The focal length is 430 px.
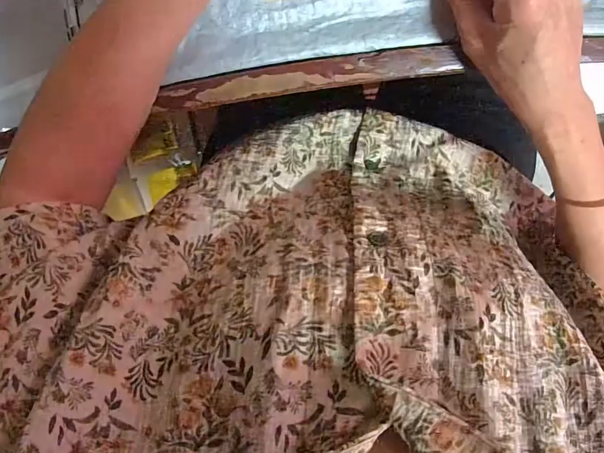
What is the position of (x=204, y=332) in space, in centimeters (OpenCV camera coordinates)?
(-4.9, 5.4, 20.9)

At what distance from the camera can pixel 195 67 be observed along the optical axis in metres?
0.28

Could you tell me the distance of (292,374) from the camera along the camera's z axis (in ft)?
0.63

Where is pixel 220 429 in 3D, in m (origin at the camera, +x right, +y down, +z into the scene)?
(-0.037, 0.091, 0.175)

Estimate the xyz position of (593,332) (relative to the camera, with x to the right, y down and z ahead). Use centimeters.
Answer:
(20.6, 8.2, 25.2)

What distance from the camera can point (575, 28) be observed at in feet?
0.67

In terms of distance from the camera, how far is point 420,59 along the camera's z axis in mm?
271

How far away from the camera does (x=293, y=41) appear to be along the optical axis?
274 millimetres

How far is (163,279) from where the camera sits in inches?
9.08

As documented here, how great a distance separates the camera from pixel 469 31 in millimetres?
233

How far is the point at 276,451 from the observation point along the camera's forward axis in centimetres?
16.5

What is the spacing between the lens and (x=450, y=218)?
29.5cm
